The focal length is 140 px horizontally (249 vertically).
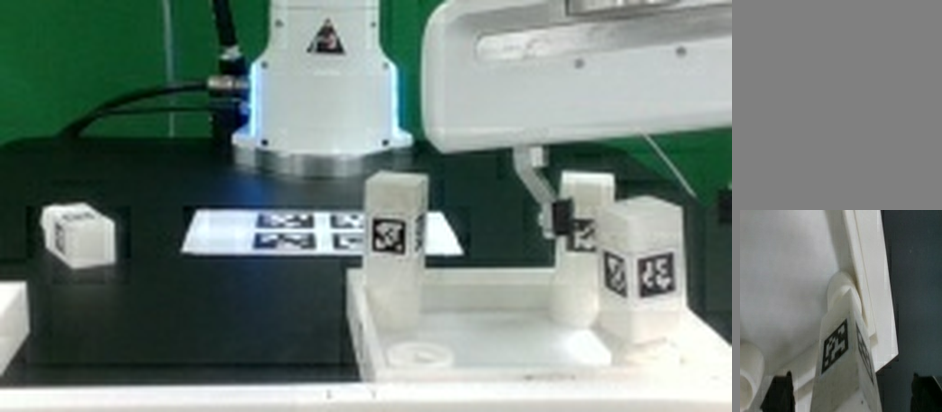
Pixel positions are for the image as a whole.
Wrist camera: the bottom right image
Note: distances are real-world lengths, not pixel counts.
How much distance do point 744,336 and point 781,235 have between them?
73 millimetres

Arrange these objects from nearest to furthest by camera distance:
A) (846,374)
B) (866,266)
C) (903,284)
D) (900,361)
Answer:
(846,374) → (866,266) → (903,284) → (900,361)

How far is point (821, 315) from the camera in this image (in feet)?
0.515

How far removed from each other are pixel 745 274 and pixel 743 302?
0.017 metres

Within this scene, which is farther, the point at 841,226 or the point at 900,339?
the point at 900,339

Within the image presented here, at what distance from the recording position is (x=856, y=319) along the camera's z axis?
103 millimetres

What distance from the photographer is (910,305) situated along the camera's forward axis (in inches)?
7.06

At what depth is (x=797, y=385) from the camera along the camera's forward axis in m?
0.158

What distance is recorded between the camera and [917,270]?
0.554ft

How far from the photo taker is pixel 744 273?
0.449ft

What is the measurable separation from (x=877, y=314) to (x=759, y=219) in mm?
120

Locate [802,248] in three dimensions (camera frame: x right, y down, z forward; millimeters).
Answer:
(-39, -33, 138)

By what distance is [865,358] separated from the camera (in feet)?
0.305

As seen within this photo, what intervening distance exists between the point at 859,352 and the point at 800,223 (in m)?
0.092

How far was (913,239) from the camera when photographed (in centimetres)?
15.9

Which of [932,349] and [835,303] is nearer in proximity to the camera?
[835,303]

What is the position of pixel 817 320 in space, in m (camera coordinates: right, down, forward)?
(-0.028, 0.007, 0.157)

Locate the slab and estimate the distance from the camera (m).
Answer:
[785, 273], 0.142 m

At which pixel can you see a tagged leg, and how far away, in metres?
(841,345), 0.088 metres
